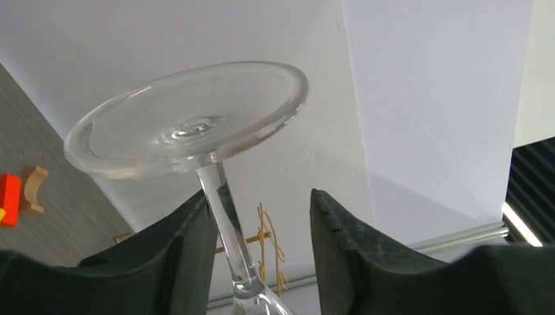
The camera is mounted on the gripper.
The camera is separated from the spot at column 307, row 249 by 102 centimeters.
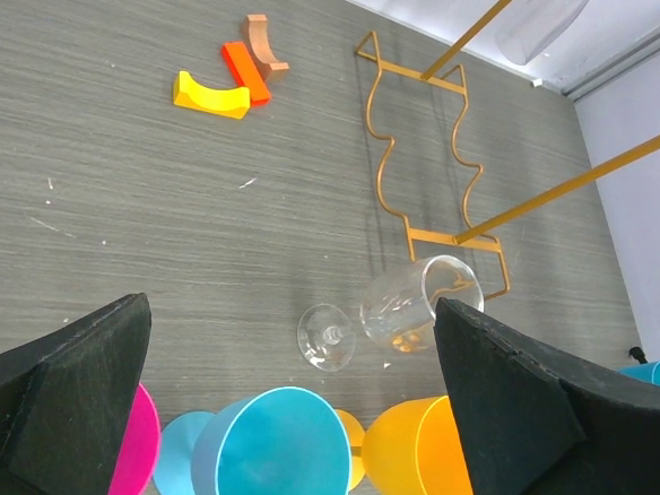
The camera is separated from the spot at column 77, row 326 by 11 centimeters.
